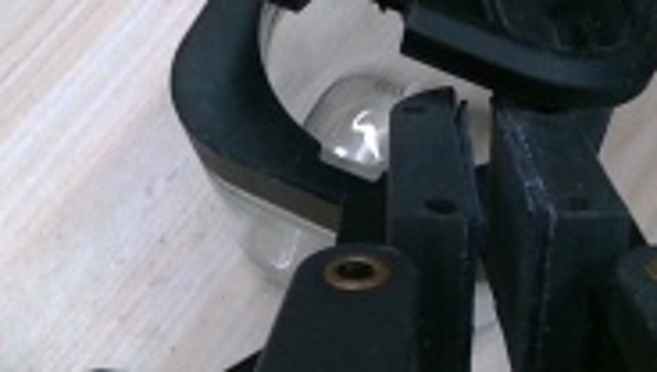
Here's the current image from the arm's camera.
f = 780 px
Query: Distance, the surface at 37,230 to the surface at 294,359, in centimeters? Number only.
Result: 16.7
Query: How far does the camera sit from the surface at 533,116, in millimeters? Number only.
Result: 105
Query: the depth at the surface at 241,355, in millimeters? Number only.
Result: 199
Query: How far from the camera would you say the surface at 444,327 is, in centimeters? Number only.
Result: 8.2
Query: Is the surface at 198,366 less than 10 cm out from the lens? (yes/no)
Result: No.
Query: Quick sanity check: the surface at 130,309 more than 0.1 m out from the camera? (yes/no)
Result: Yes.
